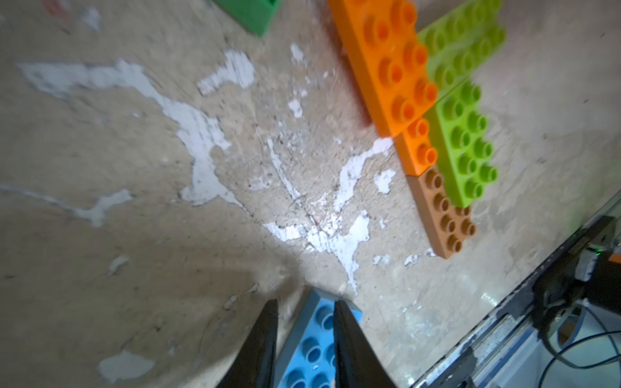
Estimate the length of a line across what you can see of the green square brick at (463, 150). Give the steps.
Actual span ≈ 6.2 cm
Opposite edges: (449, 92), (476, 199)
Span in pixels = √((476 - 449)² + (199 - 92)²) = 110 px
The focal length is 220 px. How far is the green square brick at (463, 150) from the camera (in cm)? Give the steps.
Distance = focal length · actual span / span in pixels = 220 · 6.2 / 110 = 12.4 cm
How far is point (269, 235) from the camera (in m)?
0.10
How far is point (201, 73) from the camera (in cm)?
8.2
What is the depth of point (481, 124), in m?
0.13
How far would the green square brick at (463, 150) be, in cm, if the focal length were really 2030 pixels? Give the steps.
Distance = focal length · actual span / span in pixels = 2030 · 6.2 / 110 = 114.4 cm
